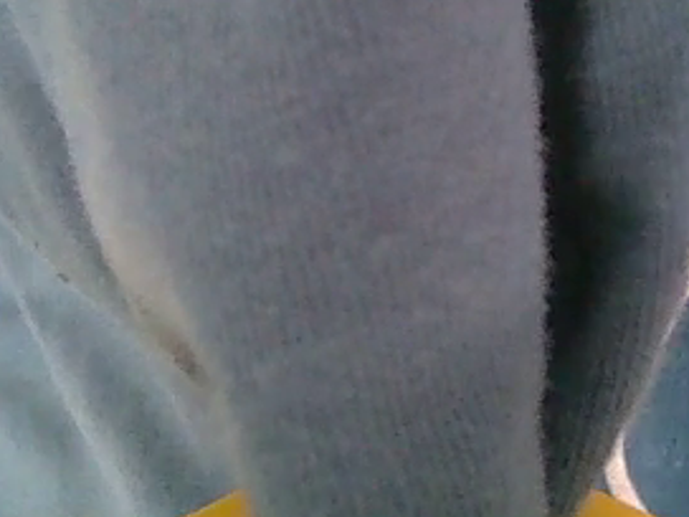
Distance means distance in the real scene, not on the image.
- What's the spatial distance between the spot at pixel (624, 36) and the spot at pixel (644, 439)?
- 20.0 cm.
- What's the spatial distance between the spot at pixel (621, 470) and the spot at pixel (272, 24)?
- 21.4 cm.
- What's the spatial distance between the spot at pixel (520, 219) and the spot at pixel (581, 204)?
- 1.3 cm.
